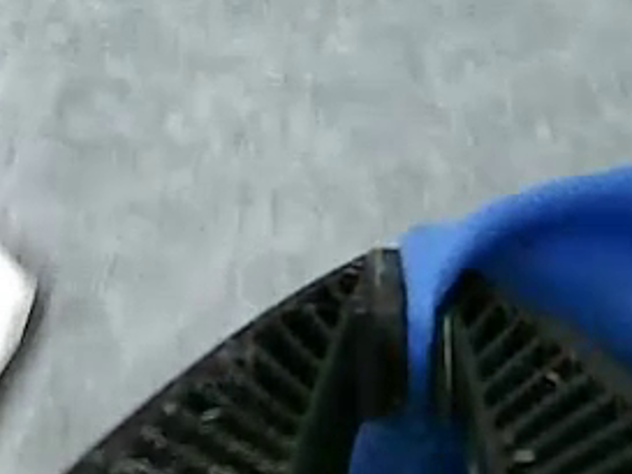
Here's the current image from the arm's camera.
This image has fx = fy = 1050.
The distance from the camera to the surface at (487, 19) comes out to 325 mm.
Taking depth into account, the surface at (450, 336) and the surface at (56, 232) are 231 mm apart.
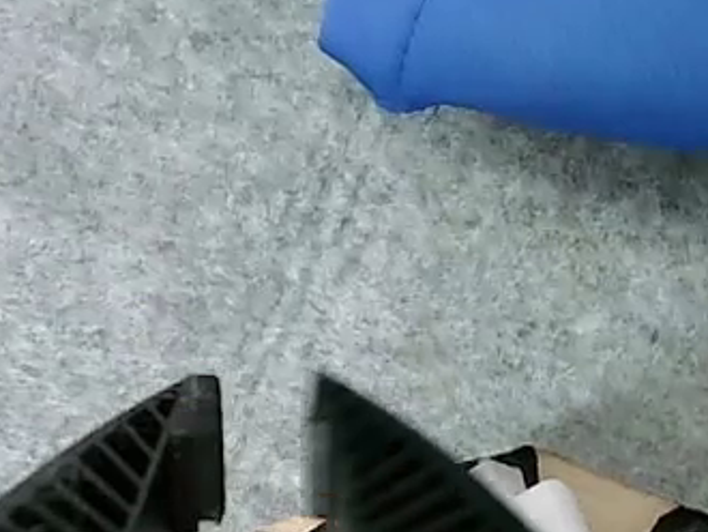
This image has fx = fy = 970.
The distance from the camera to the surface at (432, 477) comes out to 107 mm.
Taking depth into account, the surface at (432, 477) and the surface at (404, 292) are 104 mm apart.
